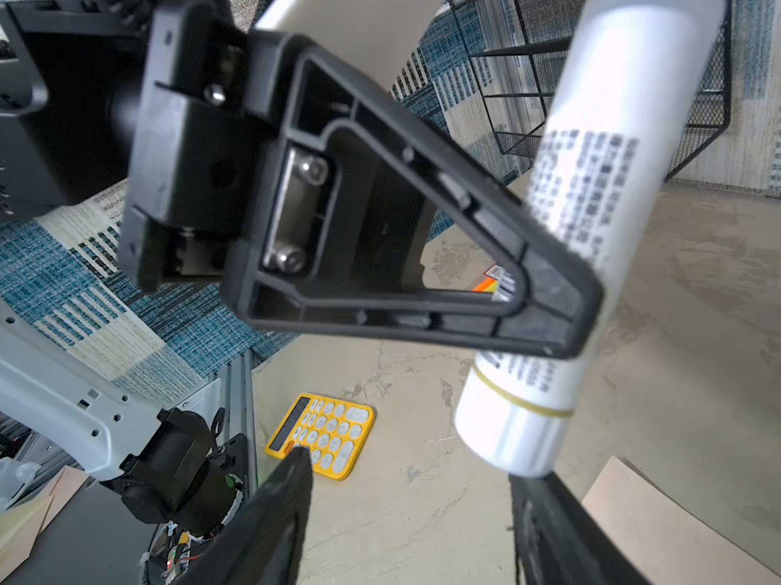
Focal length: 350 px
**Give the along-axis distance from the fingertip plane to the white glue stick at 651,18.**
approximately 0.01 metres

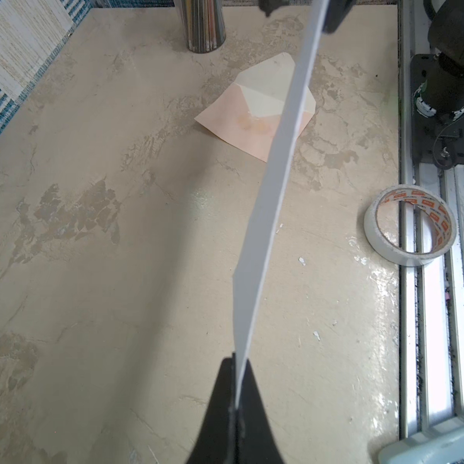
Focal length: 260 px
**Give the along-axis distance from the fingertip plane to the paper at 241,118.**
approximately 0.40 metres

